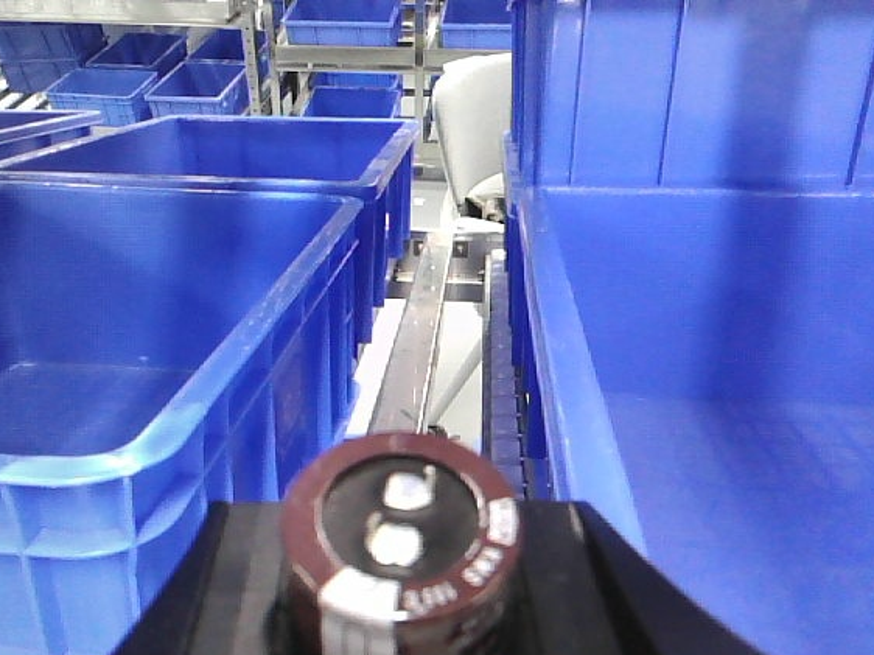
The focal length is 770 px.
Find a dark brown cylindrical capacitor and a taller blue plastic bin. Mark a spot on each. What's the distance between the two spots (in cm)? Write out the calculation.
Dark brown cylindrical capacitor: pixel (400, 521), depth ≈ 9.3 cm
Taller blue plastic bin: pixel (330, 156), depth ≈ 99.0 cm
Difference across the image ≈ 28.0 cm
Depth difference = 99.0 − 9.3 = 89.7 cm
Distance = √(difference across the image² + depth difference²) = √(28.0² + 89.7²) = 94.0 cm
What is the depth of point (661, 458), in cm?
52.6
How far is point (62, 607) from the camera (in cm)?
24.5
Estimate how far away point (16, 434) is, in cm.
55.4
